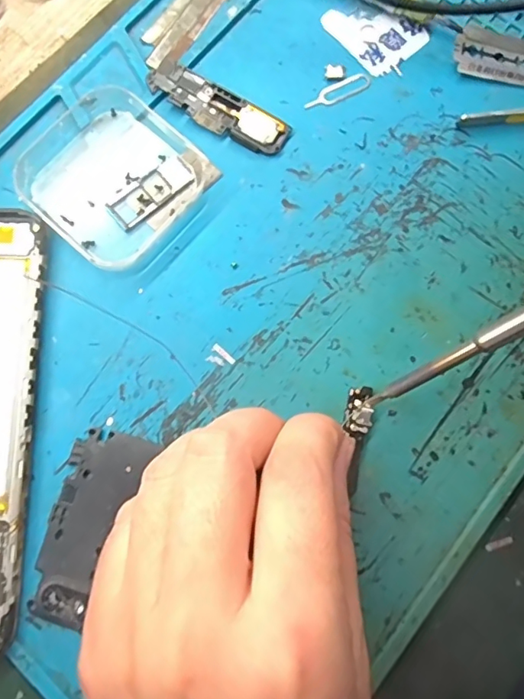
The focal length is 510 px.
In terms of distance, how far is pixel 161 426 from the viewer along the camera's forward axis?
0.662 feet

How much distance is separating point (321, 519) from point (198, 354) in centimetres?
8.6

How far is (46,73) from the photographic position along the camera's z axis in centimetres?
21.7

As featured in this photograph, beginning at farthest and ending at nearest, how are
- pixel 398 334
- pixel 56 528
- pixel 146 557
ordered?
pixel 398 334 → pixel 56 528 → pixel 146 557

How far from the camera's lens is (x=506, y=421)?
214 mm

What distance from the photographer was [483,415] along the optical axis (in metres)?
0.21

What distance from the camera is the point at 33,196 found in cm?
20.1

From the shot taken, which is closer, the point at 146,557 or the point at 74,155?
the point at 146,557

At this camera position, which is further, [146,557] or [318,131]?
[318,131]

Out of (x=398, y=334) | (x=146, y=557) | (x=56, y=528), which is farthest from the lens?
(x=398, y=334)

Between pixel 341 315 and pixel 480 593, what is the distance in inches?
4.34

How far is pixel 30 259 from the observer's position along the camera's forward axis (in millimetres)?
193

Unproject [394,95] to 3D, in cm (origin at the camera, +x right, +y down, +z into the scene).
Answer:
(5.9, -11.5, 22.7)

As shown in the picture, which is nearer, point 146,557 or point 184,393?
point 146,557

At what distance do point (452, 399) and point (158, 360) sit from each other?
0.379ft

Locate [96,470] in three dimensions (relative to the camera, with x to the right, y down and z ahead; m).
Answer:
(-0.063, 0.045, 0.195)

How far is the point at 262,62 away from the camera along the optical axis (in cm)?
22.5

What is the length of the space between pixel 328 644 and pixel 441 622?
9.3 cm

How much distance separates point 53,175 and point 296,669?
19.0 centimetres

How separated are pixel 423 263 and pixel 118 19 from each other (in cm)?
17.8

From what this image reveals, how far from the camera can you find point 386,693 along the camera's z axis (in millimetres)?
200

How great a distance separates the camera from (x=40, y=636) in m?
0.19

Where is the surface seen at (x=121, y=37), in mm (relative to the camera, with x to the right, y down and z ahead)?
(-64, -142, 214)
